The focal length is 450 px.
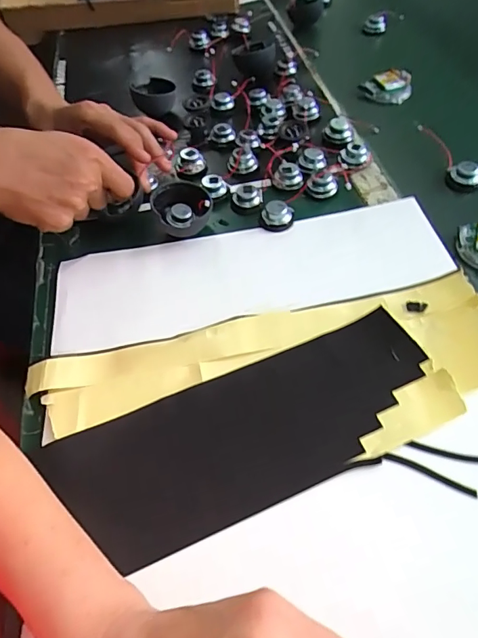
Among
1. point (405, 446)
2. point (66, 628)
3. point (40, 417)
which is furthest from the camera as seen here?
point (40, 417)

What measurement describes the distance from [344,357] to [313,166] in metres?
0.256

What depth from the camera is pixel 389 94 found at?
2.035 ft

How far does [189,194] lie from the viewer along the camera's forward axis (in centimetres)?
46.2

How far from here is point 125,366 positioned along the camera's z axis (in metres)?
0.375

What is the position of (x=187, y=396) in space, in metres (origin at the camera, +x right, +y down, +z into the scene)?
(-0.041, 0.062, 0.358)

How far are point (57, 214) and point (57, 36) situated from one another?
58.9cm

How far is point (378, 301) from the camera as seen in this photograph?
39.6 centimetres

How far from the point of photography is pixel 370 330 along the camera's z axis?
1.229ft

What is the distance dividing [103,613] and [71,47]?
854mm

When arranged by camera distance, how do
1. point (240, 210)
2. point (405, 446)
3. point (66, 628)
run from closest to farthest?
point (66, 628)
point (405, 446)
point (240, 210)

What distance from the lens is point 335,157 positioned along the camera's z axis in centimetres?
53.4

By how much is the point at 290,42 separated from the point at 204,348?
64.5 centimetres

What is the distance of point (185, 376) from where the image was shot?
36.5 cm

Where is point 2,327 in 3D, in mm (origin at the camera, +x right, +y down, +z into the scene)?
(-390, 14, 737)

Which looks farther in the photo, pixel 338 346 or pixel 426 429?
pixel 338 346

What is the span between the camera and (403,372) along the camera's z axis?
344 millimetres

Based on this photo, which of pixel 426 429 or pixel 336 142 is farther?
pixel 336 142

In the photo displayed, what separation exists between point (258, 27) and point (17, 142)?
594 mm

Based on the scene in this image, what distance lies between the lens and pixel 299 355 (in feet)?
1.222

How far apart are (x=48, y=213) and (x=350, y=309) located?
278mm

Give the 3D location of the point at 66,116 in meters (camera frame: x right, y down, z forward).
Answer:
(-0.183, -0.216, 0.477)

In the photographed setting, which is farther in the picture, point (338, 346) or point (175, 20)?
point (175, 20)
